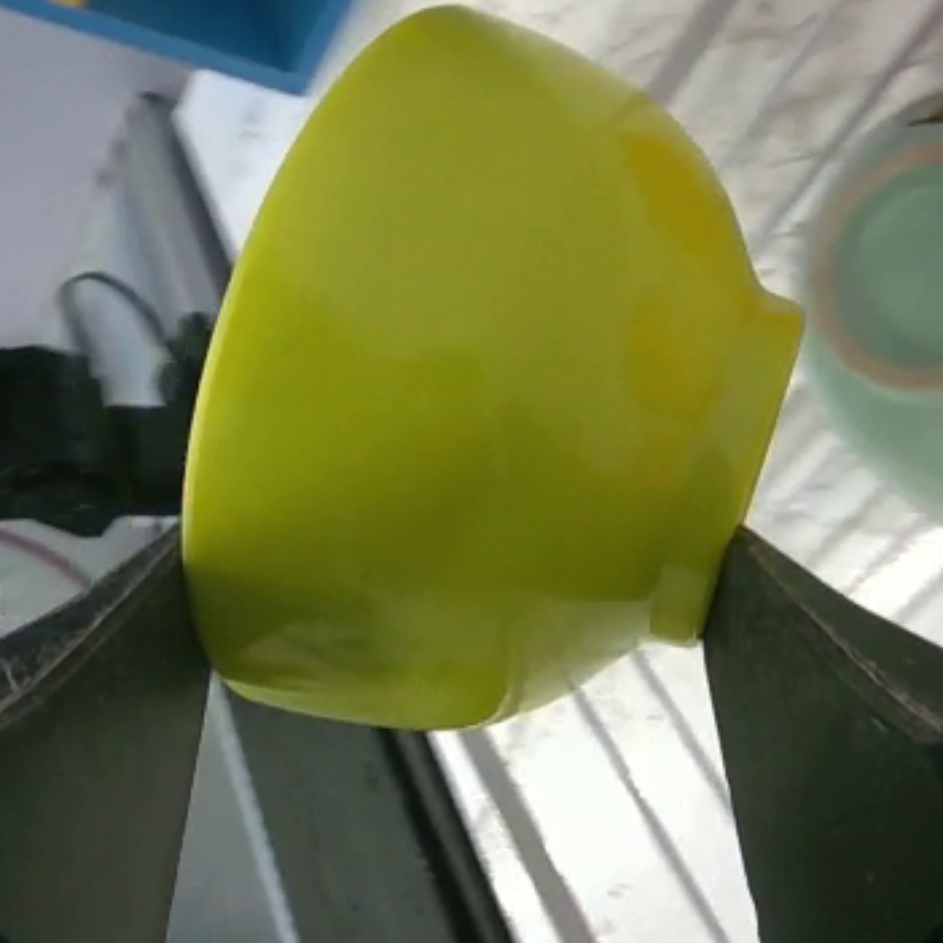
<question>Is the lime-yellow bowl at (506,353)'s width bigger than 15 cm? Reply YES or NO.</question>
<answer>NO.</answer>
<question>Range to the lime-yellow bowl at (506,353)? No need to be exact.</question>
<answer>5 in.</answer>
